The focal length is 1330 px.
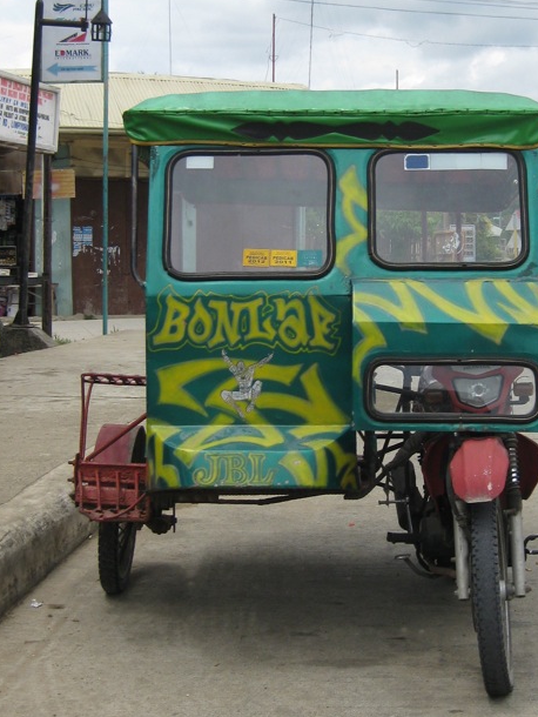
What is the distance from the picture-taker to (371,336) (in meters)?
5.15

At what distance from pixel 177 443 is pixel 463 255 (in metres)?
1.42

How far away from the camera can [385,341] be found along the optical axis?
5.14 meters

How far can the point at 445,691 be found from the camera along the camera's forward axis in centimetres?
499

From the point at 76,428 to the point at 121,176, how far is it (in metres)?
17.7

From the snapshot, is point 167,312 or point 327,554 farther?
point 327,554

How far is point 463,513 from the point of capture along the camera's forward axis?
488cm

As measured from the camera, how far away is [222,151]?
221 inches

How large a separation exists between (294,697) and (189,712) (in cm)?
40

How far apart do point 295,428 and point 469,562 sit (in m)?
0.98

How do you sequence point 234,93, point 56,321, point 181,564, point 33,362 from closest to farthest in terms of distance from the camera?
point 234,93, point 181,564, point 33,362, point 56,321

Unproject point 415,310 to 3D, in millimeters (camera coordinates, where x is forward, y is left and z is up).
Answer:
(5163, -571, 186)

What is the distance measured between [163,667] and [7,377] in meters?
9.00

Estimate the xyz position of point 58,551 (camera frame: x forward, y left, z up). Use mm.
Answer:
(7290, 1133, -1040)

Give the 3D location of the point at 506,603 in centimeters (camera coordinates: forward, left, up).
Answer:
(490, -88, -91)

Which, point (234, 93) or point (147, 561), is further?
point (147, 561)

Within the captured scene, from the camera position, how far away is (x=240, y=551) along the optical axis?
7.43 meters

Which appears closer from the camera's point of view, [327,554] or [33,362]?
[327,554]

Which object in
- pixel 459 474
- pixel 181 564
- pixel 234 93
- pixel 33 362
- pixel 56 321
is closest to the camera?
pixel 459 474

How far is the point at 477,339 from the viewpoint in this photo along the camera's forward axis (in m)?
5.09

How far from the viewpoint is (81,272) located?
27.0 meters

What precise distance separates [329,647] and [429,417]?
45.8 inches

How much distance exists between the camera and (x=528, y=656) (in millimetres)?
5408
